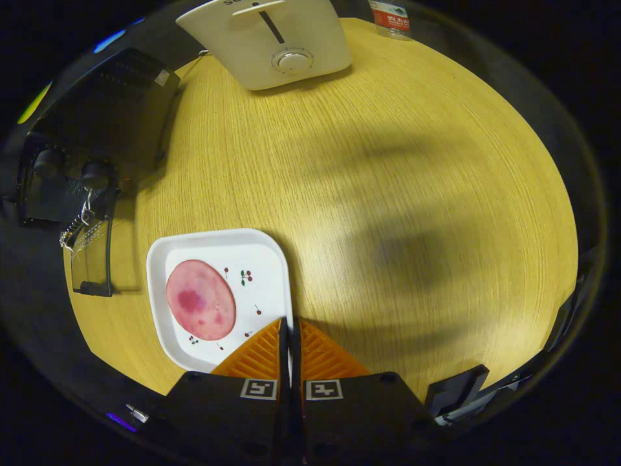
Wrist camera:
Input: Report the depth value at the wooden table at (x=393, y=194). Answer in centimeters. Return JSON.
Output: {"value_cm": 13.6}
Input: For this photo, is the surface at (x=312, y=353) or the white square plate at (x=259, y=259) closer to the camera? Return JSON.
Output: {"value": "surface at (x=312, y=353)"}
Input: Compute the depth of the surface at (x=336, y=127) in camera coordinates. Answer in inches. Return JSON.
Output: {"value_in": 6.1}
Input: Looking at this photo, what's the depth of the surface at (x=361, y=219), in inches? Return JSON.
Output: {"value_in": 5.4}
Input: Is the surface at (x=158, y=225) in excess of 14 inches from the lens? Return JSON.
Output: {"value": false}
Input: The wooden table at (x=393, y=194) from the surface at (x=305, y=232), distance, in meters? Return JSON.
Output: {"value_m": 0.070}
